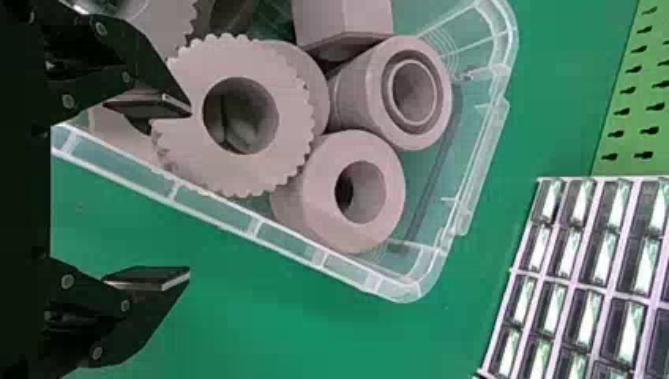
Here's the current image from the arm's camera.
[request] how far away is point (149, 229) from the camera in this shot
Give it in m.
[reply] 0.290 m, roughly.
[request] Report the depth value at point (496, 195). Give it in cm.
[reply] 51.9 cm from the camera.
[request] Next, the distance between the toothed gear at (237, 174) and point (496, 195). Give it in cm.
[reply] Around 42.8 cm, point to point.
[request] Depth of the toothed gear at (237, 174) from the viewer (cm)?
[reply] 22.5 cm or so.
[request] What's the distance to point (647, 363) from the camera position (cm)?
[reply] It's 36.4 cm away.
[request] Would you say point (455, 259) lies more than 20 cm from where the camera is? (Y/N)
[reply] Y
